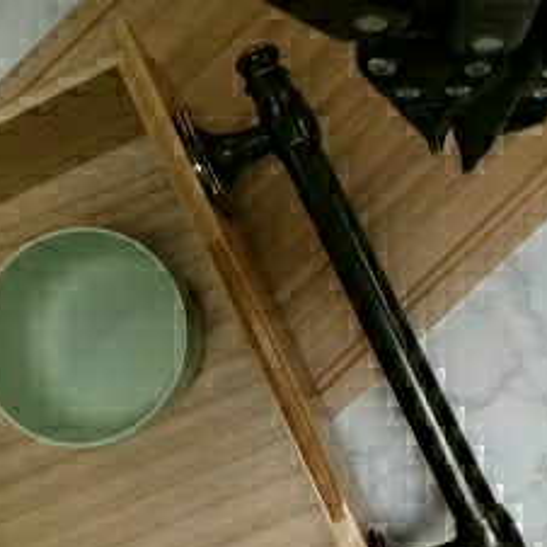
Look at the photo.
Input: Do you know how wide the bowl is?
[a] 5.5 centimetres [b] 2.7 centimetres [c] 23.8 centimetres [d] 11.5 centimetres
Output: [d] 11.5 centimetres
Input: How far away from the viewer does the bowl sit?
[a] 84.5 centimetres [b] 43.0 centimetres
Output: [b] 43.0 centimetres
